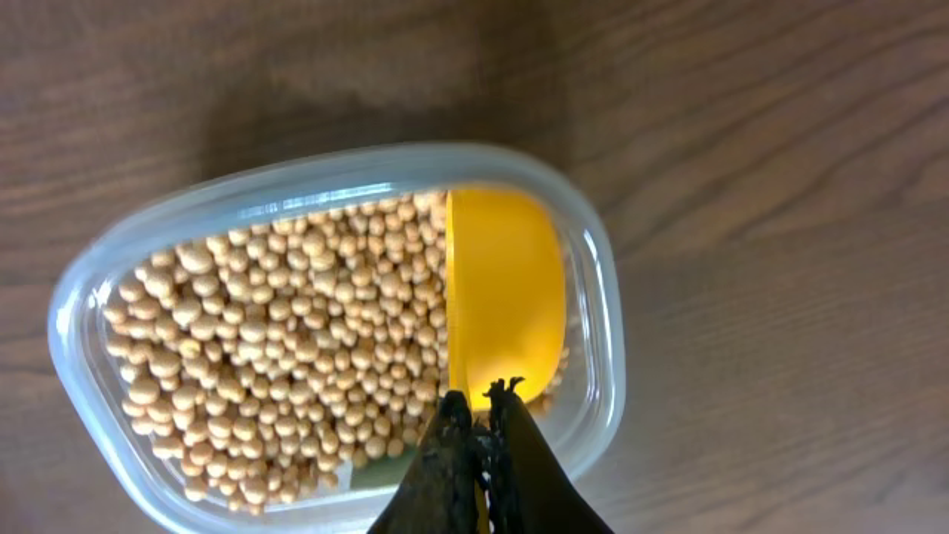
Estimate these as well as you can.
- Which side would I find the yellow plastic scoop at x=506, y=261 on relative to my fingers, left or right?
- Hmm, right.
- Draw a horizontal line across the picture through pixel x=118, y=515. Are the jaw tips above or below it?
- The jaw tips appear above pixel x=118, y=515 in the picture.
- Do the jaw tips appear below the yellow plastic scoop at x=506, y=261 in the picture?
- Yep.
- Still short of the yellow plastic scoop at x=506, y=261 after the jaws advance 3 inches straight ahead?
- Nope
